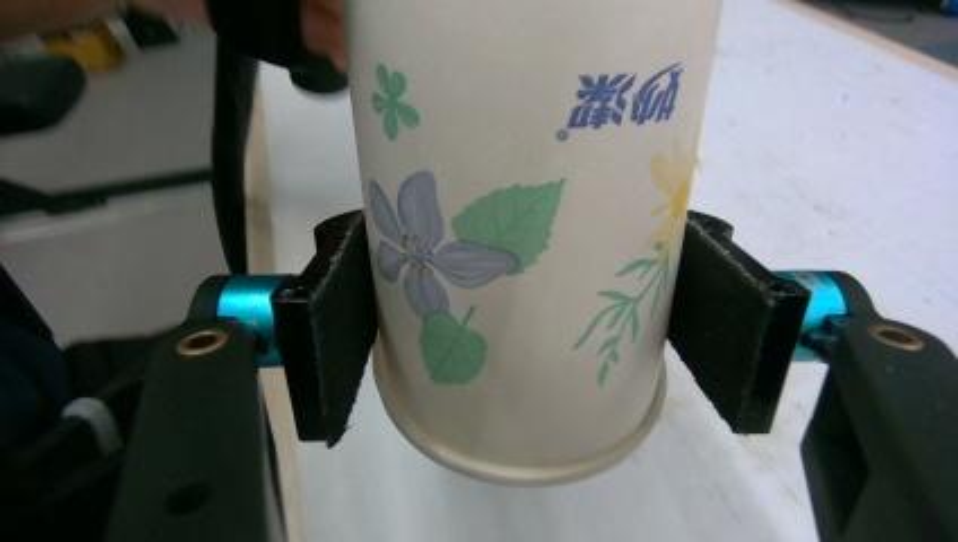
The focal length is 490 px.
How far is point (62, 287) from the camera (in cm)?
112.0
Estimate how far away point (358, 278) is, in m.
0.09
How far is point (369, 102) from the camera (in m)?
0.07
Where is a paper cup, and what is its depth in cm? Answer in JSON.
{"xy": [529, 98], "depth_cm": 6.3}
